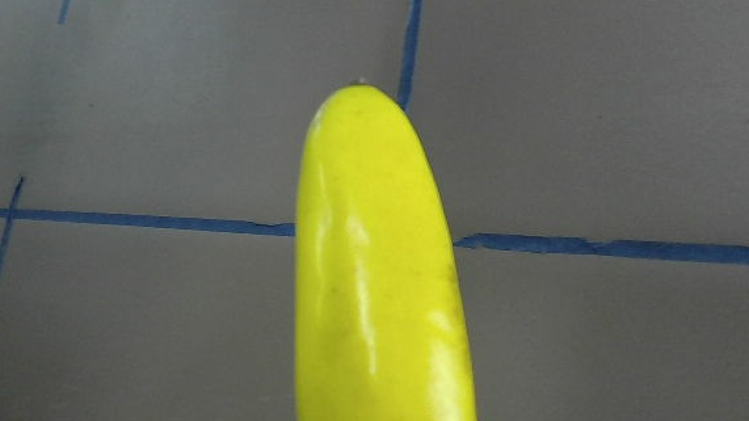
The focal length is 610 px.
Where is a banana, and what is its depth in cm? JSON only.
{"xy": [386, 391], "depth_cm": 11.4}
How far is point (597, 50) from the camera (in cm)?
37.7
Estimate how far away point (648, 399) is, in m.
0.32
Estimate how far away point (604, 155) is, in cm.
36.0
